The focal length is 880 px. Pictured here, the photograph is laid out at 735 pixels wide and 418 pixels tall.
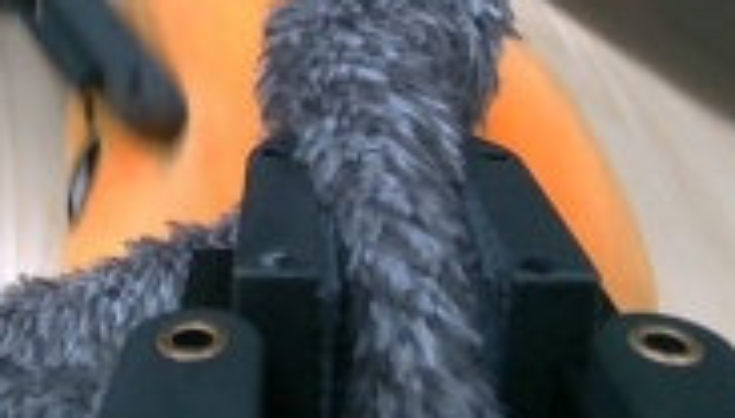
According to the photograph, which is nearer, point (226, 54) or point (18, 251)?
point (226, 54)

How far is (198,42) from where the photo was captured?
0.155 m

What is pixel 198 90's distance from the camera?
0.482 ft

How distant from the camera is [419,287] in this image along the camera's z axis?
0.077 m

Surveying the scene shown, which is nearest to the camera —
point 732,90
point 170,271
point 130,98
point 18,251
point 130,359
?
point 130,359

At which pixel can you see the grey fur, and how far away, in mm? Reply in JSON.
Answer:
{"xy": [383, 138], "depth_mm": 87}

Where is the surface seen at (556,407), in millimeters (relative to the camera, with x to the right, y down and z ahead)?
(16, 16, 76)

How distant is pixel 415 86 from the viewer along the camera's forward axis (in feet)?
0.302

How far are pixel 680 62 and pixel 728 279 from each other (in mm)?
93

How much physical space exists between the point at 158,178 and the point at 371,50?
0.198 feet

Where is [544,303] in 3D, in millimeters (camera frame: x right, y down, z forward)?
(14, 8, 74)

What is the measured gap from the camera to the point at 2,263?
248 mm

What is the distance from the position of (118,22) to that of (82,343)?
0.087 m

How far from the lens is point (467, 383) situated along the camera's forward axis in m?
0.074

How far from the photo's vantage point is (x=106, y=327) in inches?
3.36

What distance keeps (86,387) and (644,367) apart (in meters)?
0.049

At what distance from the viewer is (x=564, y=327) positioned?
0.245ft

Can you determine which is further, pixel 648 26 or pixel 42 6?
pixel 648 26
